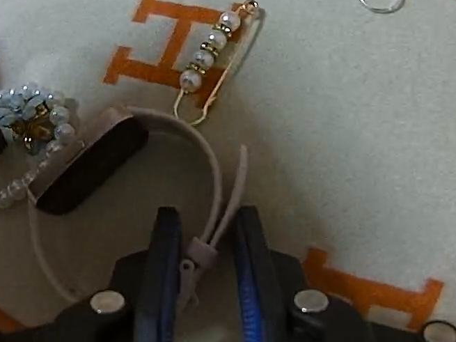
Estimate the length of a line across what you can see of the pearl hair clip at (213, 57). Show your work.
Real size ≈ 1.5 cm
Opposite edges: (198, 48), (234, 70)
Size in the image = √((234 - 198)² + (70 - 48)²) = 42 px
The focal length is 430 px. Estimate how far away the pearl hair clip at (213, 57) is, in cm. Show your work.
Depth = focal length · real size / size in the image = 430 · 1.5 / 42 = 15.4 cm
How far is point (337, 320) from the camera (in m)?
0.07
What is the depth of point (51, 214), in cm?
14.2
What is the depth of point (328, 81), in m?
0.14
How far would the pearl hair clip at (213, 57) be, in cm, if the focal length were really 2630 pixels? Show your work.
Depth = focal length · real size / size in the image = 2630 · 1.5 / 42 = 93.9 cm
